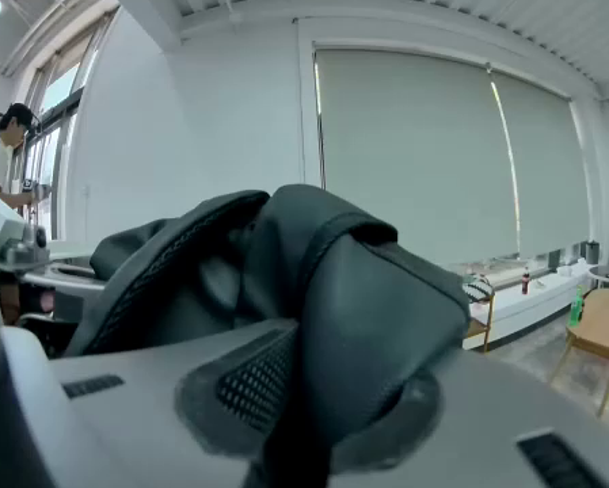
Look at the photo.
- What's the distance from my viewpoint to the surface at (351, 90) (millimeters)? Digits only.
= 1126
- Tell me how far into the scene the surface at (354, 106) sits, measured from the camera. [millimeters] Digits only.
= 1144
- Give me the depth of the surface at (407, 160). [millimeters] Digits only.
= 1177
- how far is it the surface at (407, 160) to the surface at (464, 190)
[millimeters] Digits only.
= 483
- Say the depth of the surface at (464, 190). [millimeters] Digits only.
= 1175
- What's the distance from my viewpoint to the surface at (354, 84) (millimeters)? Digits only.
= 1118
- the depth at the surface at (125, 179) (millimeters)? Digits only.
= 1197
